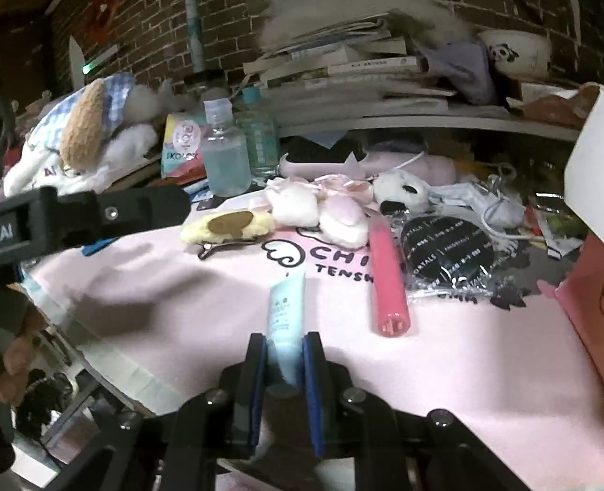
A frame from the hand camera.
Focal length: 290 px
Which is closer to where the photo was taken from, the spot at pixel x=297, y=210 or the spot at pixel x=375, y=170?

the spot at pixel x=297, y=210

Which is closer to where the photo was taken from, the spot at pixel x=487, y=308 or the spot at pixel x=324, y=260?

the spot at pixel x=487, y=308

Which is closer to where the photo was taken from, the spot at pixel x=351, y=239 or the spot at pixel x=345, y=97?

the spot at pixel x=351, y=239

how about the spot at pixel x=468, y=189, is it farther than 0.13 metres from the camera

yes

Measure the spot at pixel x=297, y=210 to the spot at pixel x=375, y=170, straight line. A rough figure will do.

approx. 0.12 metres

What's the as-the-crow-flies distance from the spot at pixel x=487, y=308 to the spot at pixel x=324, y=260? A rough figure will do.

approx. 0.11 metres

